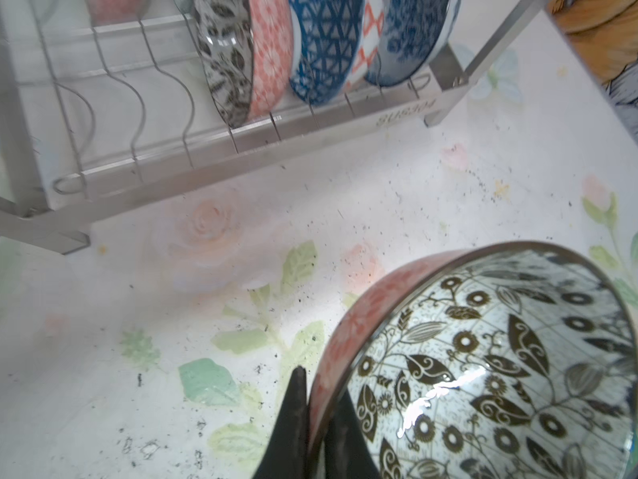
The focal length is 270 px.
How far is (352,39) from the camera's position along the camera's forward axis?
0.188m

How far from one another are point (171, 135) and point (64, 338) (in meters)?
0.182

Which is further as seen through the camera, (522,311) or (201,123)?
(201,123)

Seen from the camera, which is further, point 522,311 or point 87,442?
point 87,442

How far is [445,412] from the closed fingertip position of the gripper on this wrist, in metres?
0.076

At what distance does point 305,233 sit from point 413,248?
0.114 metres

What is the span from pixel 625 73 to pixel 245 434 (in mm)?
708

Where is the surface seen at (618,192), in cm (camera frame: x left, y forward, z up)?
(-39.4, 35.5, 5.8)

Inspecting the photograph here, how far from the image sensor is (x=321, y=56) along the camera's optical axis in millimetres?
215

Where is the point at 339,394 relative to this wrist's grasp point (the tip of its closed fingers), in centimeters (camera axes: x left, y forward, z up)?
(-0.7, -2.5, 1.1)

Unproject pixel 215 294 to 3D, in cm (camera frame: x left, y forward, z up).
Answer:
(9.2, 23.6, -4.5)

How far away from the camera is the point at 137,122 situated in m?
0.255

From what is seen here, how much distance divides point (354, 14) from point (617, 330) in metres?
0.209

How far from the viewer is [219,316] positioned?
0.233 metres

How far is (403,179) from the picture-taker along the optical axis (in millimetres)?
298

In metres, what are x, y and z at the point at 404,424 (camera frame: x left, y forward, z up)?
(-0.040, 0.127, -0.080)

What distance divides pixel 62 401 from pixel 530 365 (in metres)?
0.301

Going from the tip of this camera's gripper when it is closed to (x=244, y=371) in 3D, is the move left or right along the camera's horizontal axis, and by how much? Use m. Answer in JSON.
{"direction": "left", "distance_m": 0.061}

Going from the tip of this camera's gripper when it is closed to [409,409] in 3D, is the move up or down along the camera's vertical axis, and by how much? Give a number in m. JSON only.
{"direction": "down", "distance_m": 0.026}

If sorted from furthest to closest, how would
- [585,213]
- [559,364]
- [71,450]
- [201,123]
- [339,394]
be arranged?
[585,213] → [201,123] → [71,450] → [559,364] → [339,394]

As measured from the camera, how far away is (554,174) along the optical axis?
34.1 cm

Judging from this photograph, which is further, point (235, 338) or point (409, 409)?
point (235, 338)

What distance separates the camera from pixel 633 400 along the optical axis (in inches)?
3.85

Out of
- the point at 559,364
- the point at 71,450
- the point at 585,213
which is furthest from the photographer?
the point at 585,213

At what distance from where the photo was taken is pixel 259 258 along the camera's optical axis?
0.821 feet

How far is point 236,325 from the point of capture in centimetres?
23.5

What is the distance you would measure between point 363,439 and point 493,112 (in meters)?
0.406
